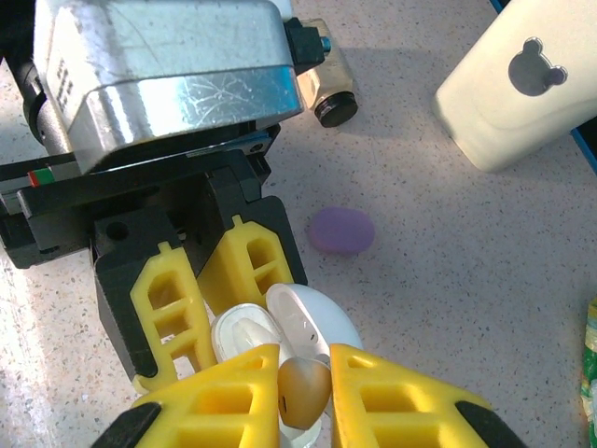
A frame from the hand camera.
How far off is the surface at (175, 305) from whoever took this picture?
114 mm

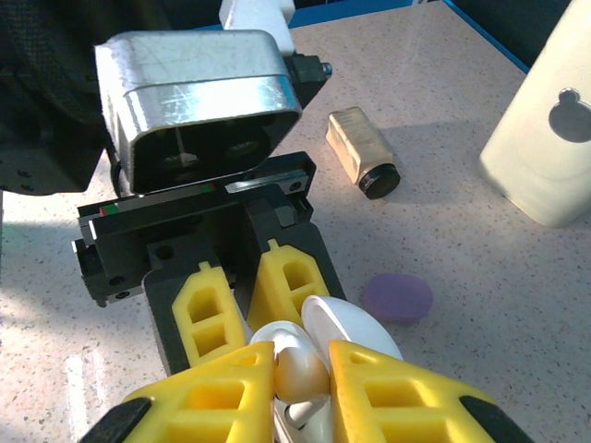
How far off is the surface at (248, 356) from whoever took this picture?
81 mm

